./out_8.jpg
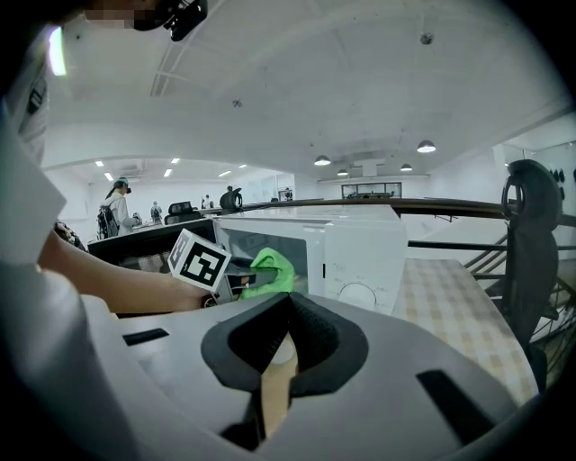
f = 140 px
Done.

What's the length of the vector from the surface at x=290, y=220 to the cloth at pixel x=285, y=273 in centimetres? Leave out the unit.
14.5
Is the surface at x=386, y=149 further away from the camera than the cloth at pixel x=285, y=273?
yep
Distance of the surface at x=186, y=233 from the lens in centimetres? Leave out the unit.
18.4
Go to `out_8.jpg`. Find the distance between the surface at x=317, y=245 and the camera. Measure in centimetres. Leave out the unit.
19.1
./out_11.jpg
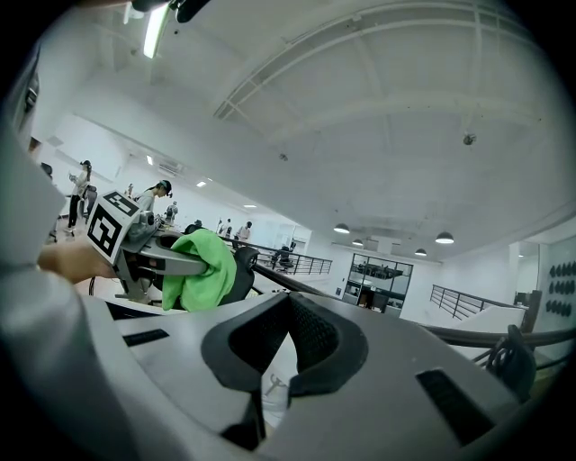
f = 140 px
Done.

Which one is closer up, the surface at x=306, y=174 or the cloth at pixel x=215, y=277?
cloth at pixel x=215, y=277
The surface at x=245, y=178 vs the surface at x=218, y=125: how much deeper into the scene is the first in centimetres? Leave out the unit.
101.1
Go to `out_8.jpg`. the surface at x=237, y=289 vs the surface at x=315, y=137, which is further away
surface at x=315, y=137
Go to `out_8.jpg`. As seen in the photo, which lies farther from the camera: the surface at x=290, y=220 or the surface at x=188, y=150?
surface at x=188, y=150
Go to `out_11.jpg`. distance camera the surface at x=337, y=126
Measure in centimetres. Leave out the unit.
228.3
